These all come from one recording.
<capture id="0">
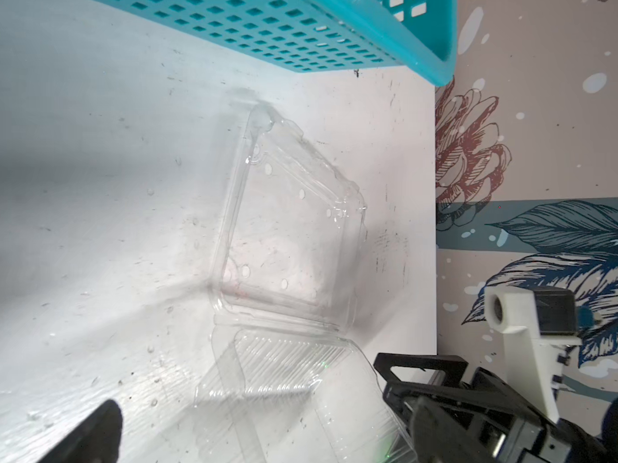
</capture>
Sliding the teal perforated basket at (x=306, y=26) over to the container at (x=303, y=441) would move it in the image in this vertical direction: down.
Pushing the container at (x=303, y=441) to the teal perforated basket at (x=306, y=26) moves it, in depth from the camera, closer
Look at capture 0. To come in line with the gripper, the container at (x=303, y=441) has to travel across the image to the left.
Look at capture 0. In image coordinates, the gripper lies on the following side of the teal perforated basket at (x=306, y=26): left.
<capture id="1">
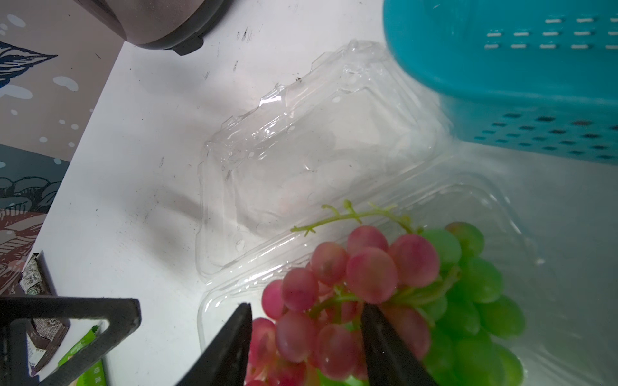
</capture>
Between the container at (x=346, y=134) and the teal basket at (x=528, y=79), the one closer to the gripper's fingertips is the teal basket.
